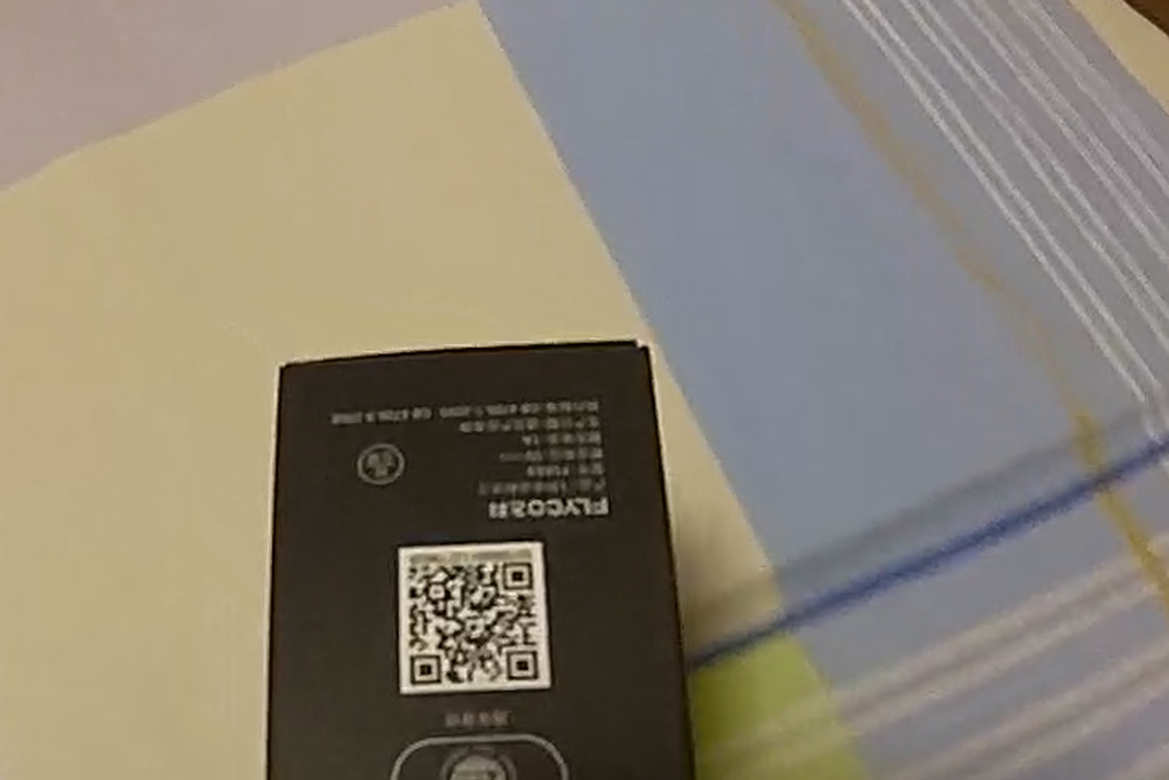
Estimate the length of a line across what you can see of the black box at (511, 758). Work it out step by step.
Actual size ≈ 4.3 cm
Endpoints: (269, 763), (690, 755)
Apparent size = √((690 − 269)² + (763 − 755)²) = 421 px
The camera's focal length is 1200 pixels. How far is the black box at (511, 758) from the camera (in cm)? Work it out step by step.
Depth = focal length × actual size ÷ apparent size = 1200 × 4.3 ÷ 421 = 12.3 cm
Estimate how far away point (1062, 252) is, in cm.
22.5
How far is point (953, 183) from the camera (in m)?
0.234
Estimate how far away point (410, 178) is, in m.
0.246
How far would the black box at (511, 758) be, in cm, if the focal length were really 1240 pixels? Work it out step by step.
Depth = focal length × actual size ÷ apparent size = 1240 × 4.3 ÷ 421 = 12.7 cm
